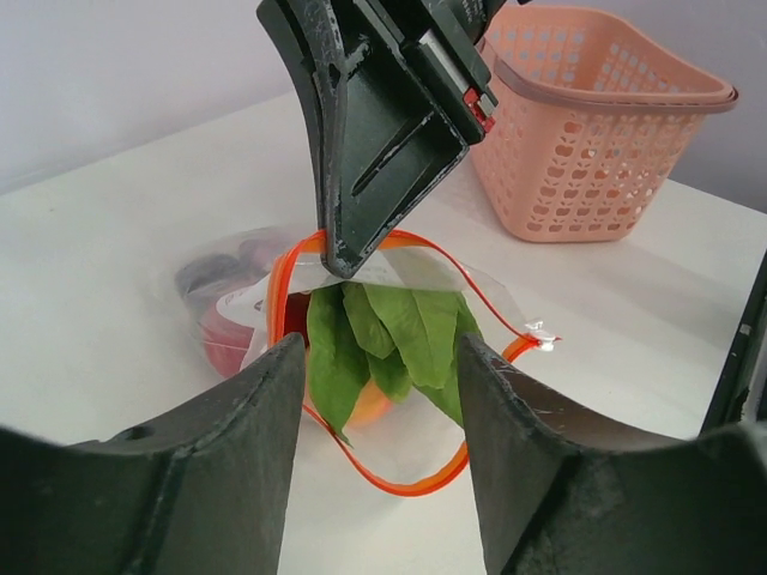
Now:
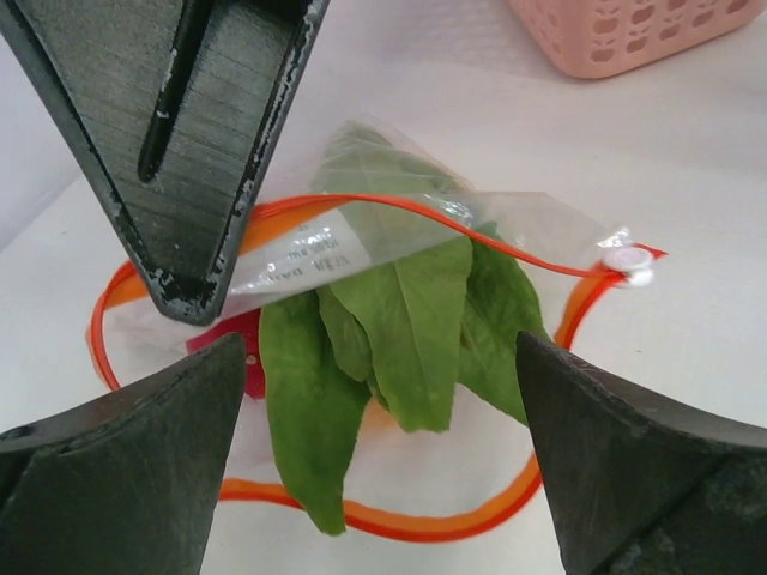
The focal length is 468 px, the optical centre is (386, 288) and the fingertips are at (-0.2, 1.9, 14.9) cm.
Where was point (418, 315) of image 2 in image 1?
[429, 328]
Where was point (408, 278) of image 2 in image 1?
[422, 307]
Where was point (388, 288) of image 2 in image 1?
[408, 310]
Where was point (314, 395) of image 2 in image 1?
[331, 371]
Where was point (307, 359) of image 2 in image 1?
[330, 347]
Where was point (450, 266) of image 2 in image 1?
[446, 309]
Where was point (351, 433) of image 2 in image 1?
[351, 402]
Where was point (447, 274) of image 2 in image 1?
[445, 313]
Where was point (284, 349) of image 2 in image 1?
[320, 333]
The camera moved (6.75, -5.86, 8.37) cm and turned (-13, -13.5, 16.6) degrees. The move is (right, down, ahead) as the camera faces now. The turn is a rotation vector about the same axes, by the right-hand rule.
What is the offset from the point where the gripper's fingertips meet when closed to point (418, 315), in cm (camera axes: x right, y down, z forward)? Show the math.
In image 1: (429, 328)
Lens distortion: small
Without the rotation = (429, 328) rotated by (13, 13.5, -16.6) degrees = (539, 190)
Parallax in y = 190 − 315 = -125 px
Pixels from centre = 190 − 288 = -98 px
Depth = (focal length × move down − pixels from centre × move ahead) / parallax = (468 × (-5.86) − (-98) × 8.37) / (-125) = (-2742.48 − (-820.26)) / (-125) = -1922.22 / (-125) = 15.4 cm
Right of the camera = (x − centre x) × depth / focal length = (418 − 386) × 15.4 / 468 = 1.1 cm
Down from the camera = (y − centre y) × depth / focal length = (315 − 288) × 15.4 / 468 = 0.9 cm
From the fingertips = (right, down, depth) − fingertips = (1.1, 0.9, 15.4) − (-0.2, 1.9, 14.9) = (1.3, -1.0, 0.5) cm
Is that point where the fingertips would close? maybe
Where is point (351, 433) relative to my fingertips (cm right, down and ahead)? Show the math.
In image 1: (351, 402)
Lens distortion: small
Without the rotation = (351, 402) rotated by (13, 13.5, -16.6) degrees = (479, 285)
Parallax in y = 285 − 433 = -148 px
Pixels from centre = 285 − 288 = -3 px
Depth = (focal length × move down − pixels from centre × move ahead) / parallax = (468 × (-5.86) − (-3) × 8.37) / (-148) = (-2742.48 − (-25.11)) / (-148) = -2717.37 / (-148) = 18.4 cm
Right of the camera = (x − centre x) × depth / focal length = (351 − 386) × 18.4 / 468 = -1.4 cm
Down from the camera = (y − centre y) × depth / focal length = (433 − 288) × 18.4 / 468 = 5.7 cm
From the fingertips = (right, down, depth) − fingertips = (-1.4, 5.7, 18.4) − (-0.2, 1.9, 14.9) = (-1.2, 3.8, 3.5) cm
Is that point where the fingertips would close? no
